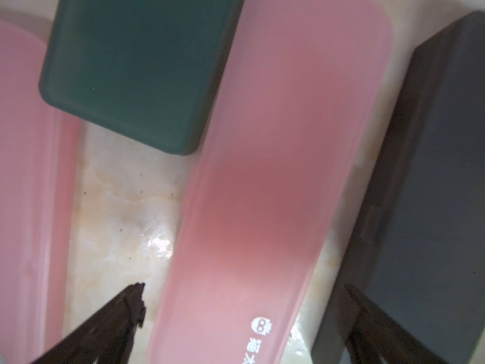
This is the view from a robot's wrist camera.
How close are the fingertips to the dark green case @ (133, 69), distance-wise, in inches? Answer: 4.2in
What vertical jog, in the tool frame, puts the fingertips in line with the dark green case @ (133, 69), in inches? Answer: up by 3.5in
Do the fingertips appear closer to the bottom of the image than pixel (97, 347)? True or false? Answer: false
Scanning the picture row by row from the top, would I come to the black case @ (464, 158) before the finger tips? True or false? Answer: true
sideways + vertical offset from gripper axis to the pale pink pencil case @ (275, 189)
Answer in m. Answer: right by 0.020m, up by 0.033m
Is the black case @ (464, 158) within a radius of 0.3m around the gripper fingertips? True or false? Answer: true
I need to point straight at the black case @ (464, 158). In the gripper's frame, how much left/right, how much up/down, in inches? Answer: right by 4.2in, up by 2.1in
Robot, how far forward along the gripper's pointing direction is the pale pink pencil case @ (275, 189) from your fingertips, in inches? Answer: 1.4in
